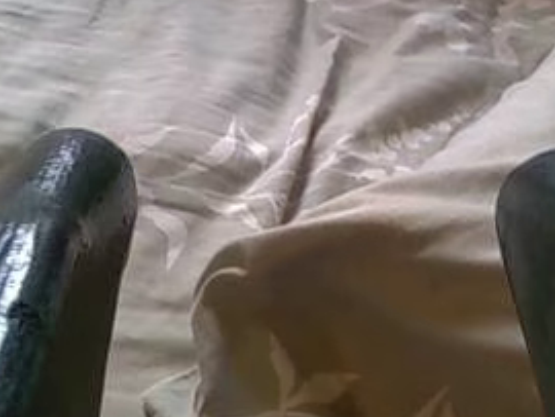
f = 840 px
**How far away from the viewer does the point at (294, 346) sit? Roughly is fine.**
34 cm

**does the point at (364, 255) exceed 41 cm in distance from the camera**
no

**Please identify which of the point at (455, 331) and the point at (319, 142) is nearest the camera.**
the point at (455, 331)

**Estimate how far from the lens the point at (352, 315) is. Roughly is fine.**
32 cm

